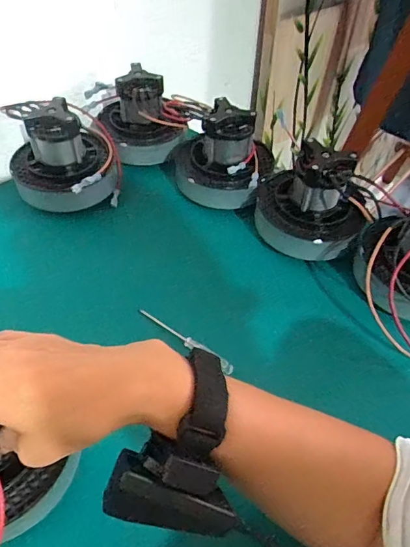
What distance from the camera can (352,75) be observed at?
104.1 centimetres

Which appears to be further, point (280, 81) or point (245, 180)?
point (280, 81)

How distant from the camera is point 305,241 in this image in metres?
0.473

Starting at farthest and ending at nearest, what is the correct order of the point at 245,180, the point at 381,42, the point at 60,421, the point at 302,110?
1. the point at 302,110
2. the point at 381,42
3. the point at 245,180
4. the point at 60,421

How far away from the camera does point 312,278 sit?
1.608ft

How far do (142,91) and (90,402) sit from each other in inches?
17.61

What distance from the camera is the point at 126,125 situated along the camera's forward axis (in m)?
0.593

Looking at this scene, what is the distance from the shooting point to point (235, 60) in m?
0.884

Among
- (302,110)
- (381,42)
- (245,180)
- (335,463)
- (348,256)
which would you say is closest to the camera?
(335,463)

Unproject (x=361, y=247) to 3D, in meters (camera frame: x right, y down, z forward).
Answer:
(0.172, -0.028, 0.464)

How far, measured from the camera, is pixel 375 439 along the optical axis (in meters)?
0.282

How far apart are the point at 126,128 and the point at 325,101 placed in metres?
0.686

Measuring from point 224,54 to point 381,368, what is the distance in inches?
27.40

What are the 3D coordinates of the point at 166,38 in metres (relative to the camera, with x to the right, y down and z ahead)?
(-0.063, -0.387, 0.695)

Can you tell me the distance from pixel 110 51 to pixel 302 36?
474 mm

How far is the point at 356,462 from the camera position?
10.36 inches

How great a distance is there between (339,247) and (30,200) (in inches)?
15.15

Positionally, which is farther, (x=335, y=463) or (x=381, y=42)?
(x=381, y=42)

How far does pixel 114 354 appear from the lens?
245 millimetres

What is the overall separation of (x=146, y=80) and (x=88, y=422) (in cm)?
46.4

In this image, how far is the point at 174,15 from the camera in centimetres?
68.5

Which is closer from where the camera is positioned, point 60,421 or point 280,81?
point 60,421

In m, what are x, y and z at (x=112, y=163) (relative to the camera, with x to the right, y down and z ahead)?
(-0.118, -0.141, 0.539)
